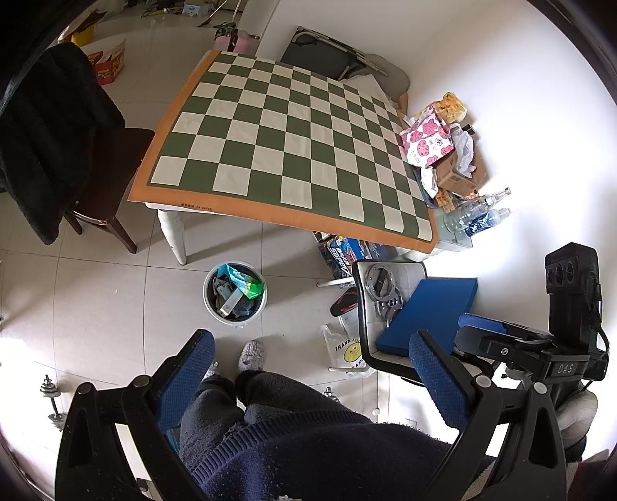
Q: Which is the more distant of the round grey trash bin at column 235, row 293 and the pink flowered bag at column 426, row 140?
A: The round grey trash bin is further away.
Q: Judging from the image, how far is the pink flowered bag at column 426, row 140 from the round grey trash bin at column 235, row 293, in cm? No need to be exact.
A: Estimated: 95 centimeters.
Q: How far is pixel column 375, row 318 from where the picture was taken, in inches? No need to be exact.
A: 36 inches or so.
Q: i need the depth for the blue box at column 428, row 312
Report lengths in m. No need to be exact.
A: It's about 0.85 meters away.
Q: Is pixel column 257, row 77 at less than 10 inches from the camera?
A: Nope.
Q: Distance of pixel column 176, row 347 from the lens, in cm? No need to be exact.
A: Roughly 93 centimeters from the viewpoint.
